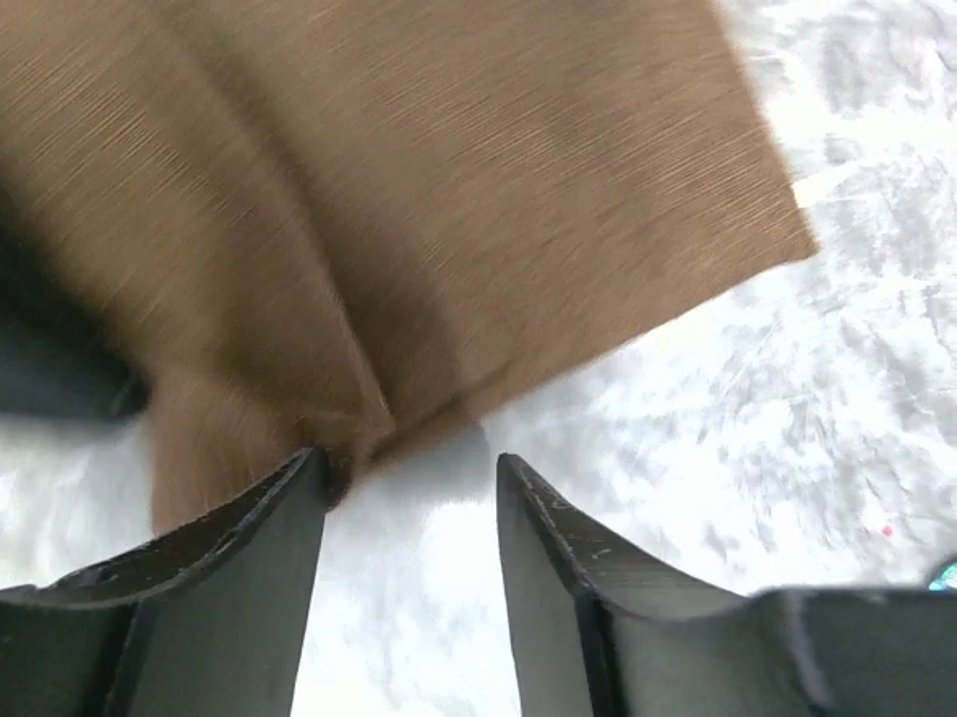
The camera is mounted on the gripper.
What lateral correction lines the TCP up with the brown cloth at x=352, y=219?
left: 0.6 inches
At what distance from the camera does the brown cloth appear?
5.9 inches
